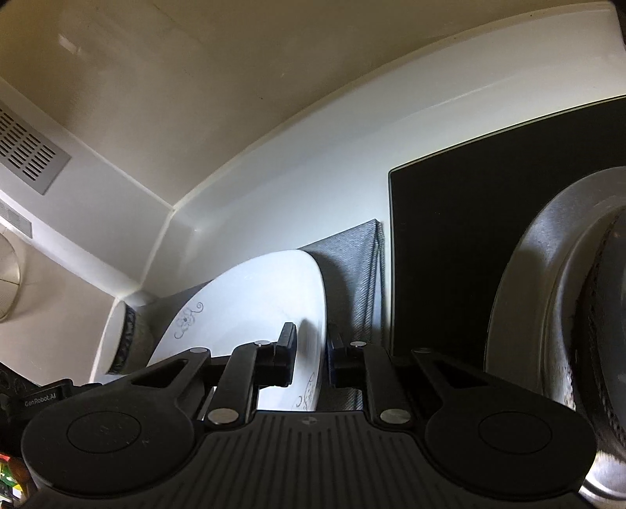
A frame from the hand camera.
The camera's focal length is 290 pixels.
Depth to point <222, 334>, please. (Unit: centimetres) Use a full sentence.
Point <222, 334> lies at roughly 21.2 centimetres from the camera.
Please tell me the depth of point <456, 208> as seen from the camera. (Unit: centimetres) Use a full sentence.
From where the picture was taken, point <456, 208> is about 17.1 centimetres away.
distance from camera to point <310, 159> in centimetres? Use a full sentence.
The z-distance from the camera to point <310, 159> is 32.1 centimetres.
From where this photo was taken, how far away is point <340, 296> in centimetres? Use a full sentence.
The distance from the camera to point <340, 296> is 19.4 centimetres.
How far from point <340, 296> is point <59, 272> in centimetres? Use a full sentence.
The estimated distance from point <340, 296> to point <59, 272> is 51.1 centimetres.
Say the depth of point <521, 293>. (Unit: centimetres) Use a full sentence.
Seen from the camera, point <521, 293> lies at a depth of 11.7 centimetres.
